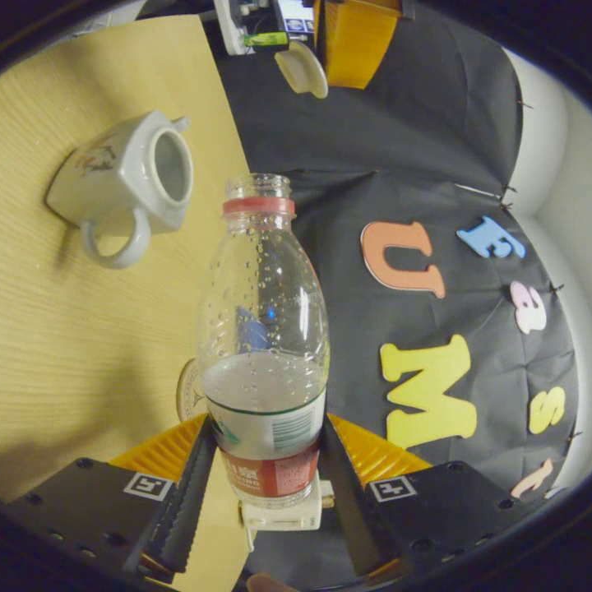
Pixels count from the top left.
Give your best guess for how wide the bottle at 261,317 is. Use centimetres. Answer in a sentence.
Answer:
The bottle at 261,317 is roughly 5.5 centimetres across.
